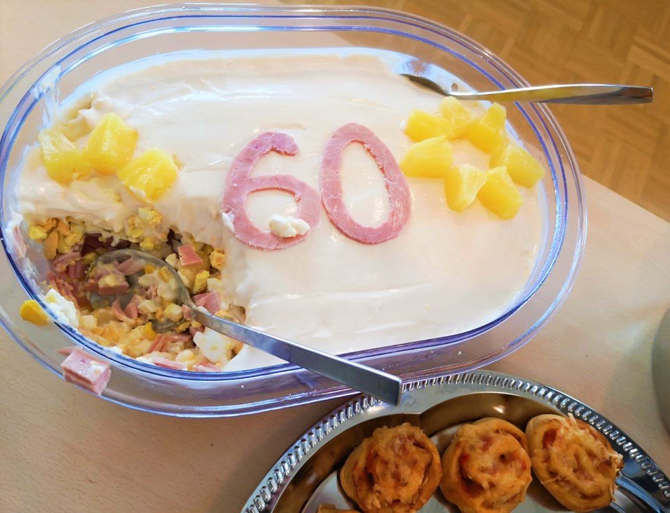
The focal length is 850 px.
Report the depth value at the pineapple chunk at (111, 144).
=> 45.7 centimeters
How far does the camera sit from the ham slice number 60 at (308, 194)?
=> 46.8 centimeters
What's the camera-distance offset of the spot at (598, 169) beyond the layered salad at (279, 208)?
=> 15.2 centimeters
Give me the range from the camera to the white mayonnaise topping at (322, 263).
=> 45.8 centimeters
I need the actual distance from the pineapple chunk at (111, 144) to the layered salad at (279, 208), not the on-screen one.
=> 9.6 centimeters
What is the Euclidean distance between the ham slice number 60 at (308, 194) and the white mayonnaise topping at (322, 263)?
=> 4.0 centimeters
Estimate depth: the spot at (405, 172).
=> 48.6 centimeters
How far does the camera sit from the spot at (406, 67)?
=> 52.5 centimeters
